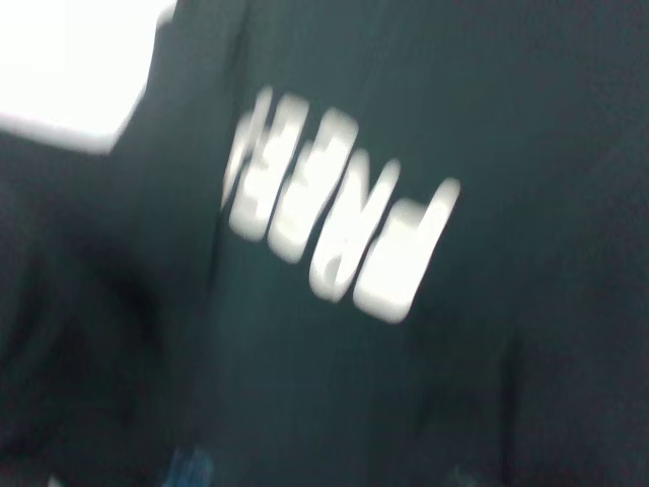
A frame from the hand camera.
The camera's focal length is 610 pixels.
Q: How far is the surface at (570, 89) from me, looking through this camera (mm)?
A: That's 249 millimetres.
